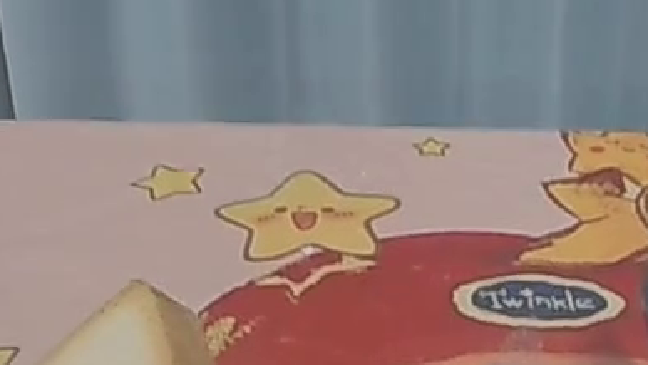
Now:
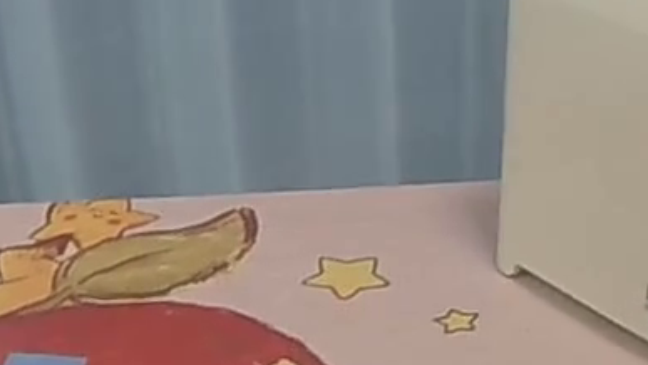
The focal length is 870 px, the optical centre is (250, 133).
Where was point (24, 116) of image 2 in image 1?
[309, 25]
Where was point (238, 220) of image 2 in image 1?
out of view
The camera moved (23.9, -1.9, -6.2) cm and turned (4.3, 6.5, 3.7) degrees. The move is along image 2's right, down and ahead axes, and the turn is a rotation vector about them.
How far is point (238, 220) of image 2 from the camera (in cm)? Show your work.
Match in image 1: out of view, so can't triangulate
Depth: about 49.5 cm
